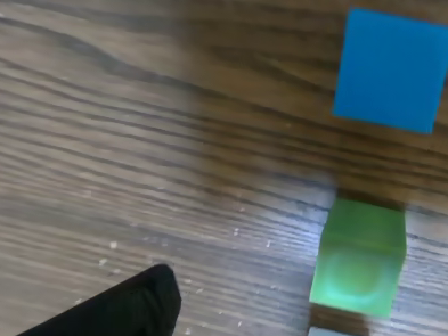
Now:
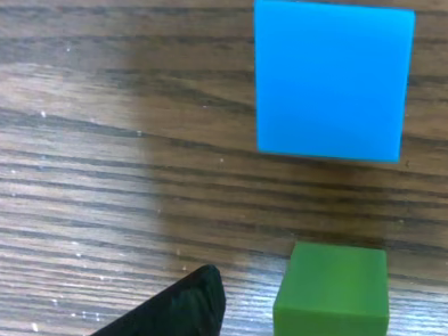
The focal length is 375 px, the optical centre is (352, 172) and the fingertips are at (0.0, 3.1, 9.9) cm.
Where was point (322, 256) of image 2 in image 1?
[357, 210]
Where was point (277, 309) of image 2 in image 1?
[325, 239]
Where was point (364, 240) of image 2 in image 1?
[389, 202]
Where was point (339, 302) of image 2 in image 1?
[370, 241]
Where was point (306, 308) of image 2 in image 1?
[346, 240]
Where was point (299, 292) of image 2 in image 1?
[340, 229]
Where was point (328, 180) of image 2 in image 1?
[366, 150]
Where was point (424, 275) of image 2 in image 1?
[432, 237]
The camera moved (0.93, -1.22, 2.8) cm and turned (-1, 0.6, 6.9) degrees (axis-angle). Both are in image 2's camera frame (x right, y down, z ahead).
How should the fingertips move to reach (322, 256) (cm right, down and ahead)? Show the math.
In image 1: (357, 210)
Lens distortion: small
With the camera's turn undone = (357, 210) rotated by (1, -0.6, -6.9) degrees = (357, 203)
Disparity in y = 203 - 256 = -53 px
Pixels from centre = 203 - 172 = 31 px
Depth = (focal length * move down - pixels from centre * move ahead) / disparity = (375 * (-1.22) - 31 * 2.8) / (-53) = (-457.5 - 86.8) / (-53) = -544.3 / (-53) = 10.3 cm
Right of the camera = (x - centre x) * depth / focal length = (322 - 352) * 10.3 / 375 = -0.8 cm
Down from the camera = (y - centre y) * depth / focal length = (256 - 172) * 10.3 / 375 = 2.3 cm
From the fingertips = (right, down, depth) - fingertips = (-0.8, 2.3, 10.3) - (0.0, 3.1, 9.9) = (-0.8, -0.8, 0.4) cm
If I closed now, would that point be between the fingertips? maybe
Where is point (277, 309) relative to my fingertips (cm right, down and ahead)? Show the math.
In image 1: (325, 239)
Lens distortion: small
With the camera's turn undone = (325, 239) rotated by (1, -0.6, -6.9) degrees = (329, 235)
Disparity in y = 235 - 309 = -74 px
Pixels from centre = 235 - 172 = 63 px
Depth = (focal length * move down - pixels from centre * move ahead) / disparity = (375 * (-1.22) - 63 * 2.8) / (-74) = (-457.5 - 176.4) / (-74) = -633.9 / (-74) = 8.6 cm
Right of the camera = (x - centre x) * depth / focal length = (277 - 352) * 8.6 / 375 = -1.7 cm
Down from the camera = (y - centre y) * depth / focal length = (309 - 172) * 8.6 / 375 = 3.1 cm
From the fingertips = (right, down, depth) - fingertips = (-1.7, 3.1, 8.6) - (0.0, 3.1, 9.9) = (-1.7, 0.0, -1.3) cm
If I closed now, would that point be between the fingertips? yes
